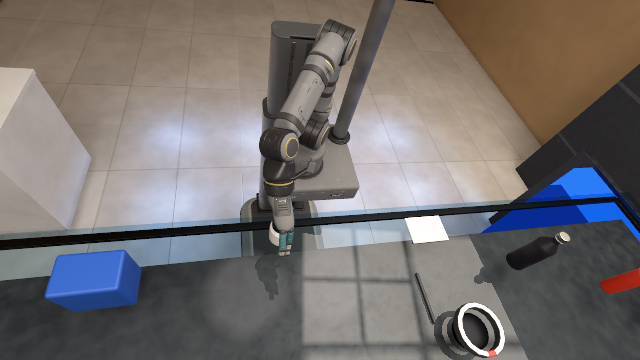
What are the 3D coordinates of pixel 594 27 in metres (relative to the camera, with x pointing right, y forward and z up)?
(2.163, 2.368, 1.202)

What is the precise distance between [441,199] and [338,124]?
4.813 feet

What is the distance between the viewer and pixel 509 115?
9.907ft

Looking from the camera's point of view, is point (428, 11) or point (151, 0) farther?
point (428, 11)

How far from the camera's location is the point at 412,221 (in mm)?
994

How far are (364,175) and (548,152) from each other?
1422 millimetres

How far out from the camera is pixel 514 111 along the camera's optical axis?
10.098ft

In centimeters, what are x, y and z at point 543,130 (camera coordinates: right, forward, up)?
(208.1, 279.8, 46.1)

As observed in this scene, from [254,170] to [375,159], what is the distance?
0.925 meters

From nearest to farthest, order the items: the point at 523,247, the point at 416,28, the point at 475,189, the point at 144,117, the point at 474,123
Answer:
1. the point at 523,247
2. the point at 144,117
3. the point at 475,189
4. the point at 474,123
5. the point at 416,28

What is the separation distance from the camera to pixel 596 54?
2.362 m

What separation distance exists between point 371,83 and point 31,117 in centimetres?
245.2

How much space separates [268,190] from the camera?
0.609m

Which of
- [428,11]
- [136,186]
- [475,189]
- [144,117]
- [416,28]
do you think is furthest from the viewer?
[428,11]

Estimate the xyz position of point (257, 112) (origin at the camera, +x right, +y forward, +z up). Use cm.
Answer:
(-49.6, 238.4, 53.6)

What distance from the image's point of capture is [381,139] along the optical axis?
2.473 m

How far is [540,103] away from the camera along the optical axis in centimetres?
281.6

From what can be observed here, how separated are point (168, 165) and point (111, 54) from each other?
127.1 centimetres

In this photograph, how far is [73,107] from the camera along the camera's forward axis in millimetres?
2080

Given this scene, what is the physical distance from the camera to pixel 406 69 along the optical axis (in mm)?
3150

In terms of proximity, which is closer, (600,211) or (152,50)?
(600,211)

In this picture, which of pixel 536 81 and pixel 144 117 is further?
pixel 536 81

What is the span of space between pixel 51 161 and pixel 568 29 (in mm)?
3792
